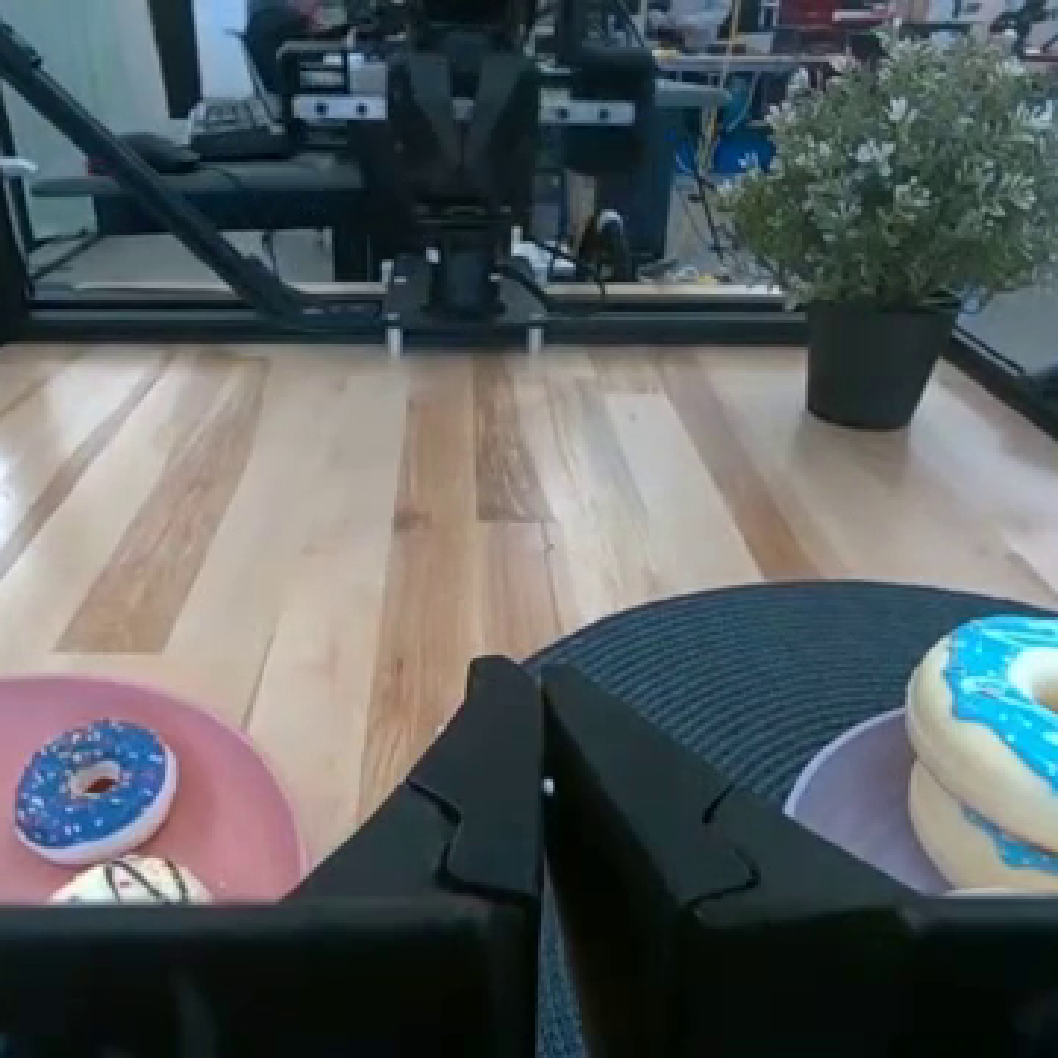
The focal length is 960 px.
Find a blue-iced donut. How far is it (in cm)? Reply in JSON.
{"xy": [98, 783], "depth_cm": 29.1}
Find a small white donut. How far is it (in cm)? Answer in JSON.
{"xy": [985, 862], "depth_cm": 25.7}
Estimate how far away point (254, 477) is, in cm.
53.0
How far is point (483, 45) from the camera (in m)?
0.444
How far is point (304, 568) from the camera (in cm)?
44.4
